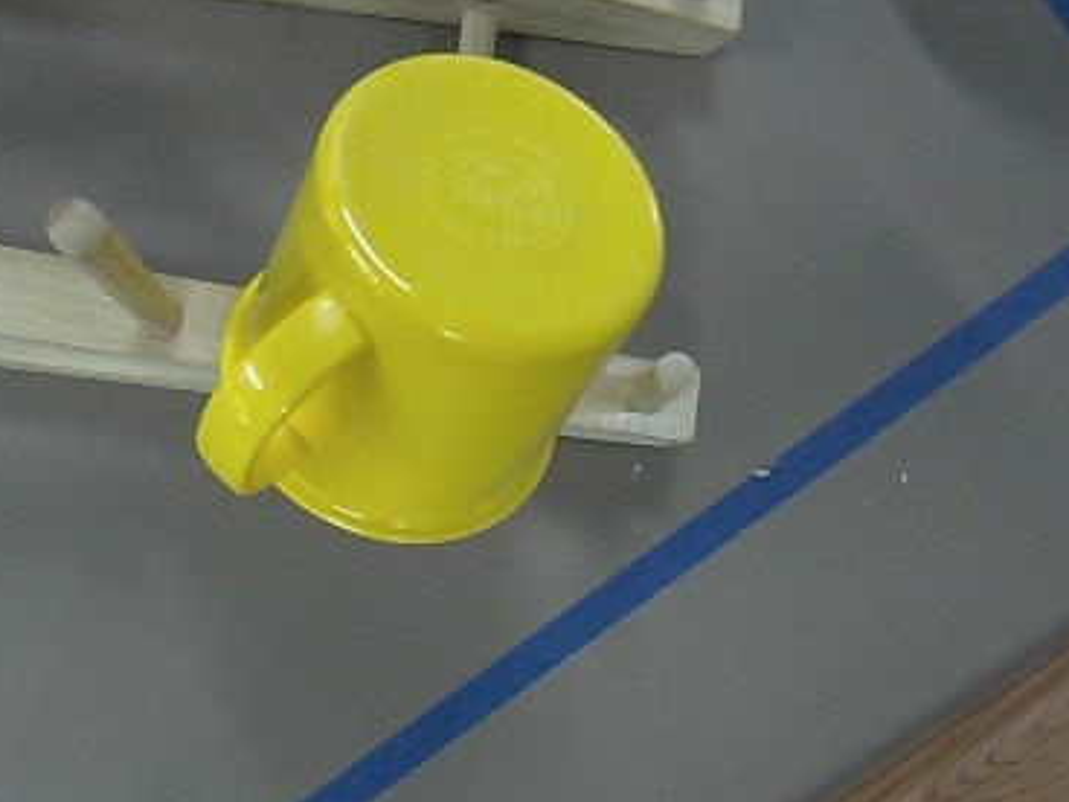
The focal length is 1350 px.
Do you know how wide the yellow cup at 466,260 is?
approx. 6 centimetres

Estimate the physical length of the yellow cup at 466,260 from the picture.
approx. 9 centimetres

